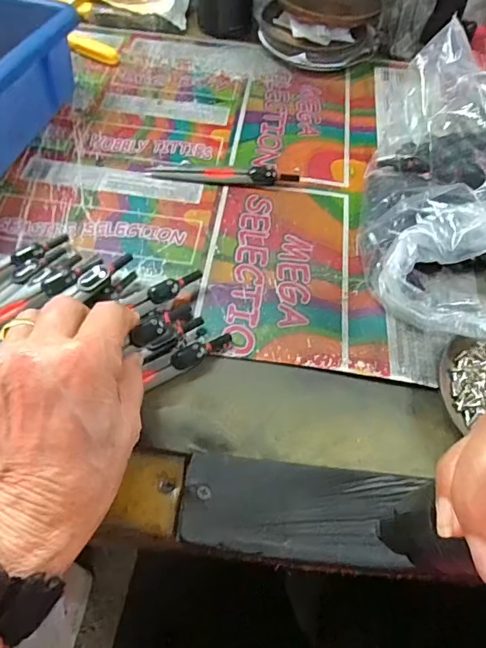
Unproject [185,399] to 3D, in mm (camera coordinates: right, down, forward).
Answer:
(-36, 47, 297)

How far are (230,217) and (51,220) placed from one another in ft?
0.471

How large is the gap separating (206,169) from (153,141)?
0.066 metres

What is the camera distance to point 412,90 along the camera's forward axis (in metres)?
0.431

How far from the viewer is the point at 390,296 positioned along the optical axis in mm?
327

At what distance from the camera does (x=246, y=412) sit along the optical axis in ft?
0.976

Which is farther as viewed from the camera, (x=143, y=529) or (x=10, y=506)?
(x=143, y=529)

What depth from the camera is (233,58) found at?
0.545 meters

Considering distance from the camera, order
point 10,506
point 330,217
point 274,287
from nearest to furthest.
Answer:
point 10,506 → point 274,287 → point 330,217

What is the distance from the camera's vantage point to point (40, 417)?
20.1cm

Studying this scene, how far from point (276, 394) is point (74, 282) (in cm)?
15.4

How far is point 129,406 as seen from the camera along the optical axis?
236 mm

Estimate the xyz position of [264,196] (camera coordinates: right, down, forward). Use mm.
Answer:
(19, -108, 414)

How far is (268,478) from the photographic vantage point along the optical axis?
0.871 feet

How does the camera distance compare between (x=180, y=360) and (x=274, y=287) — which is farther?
(x=274, y=287)

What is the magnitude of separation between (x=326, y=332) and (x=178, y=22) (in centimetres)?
44.3

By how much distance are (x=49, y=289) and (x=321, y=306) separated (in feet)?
0.618

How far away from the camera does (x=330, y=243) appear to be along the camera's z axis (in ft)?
1.279

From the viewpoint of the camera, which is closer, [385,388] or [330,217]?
[385,388]

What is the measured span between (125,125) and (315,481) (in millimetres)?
372

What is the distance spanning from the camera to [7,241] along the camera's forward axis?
366 millimetres

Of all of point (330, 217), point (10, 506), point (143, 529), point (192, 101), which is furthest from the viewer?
point (192, 101)

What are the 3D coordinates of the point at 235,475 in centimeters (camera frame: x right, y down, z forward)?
(-0.4, 8.4, 26.5)
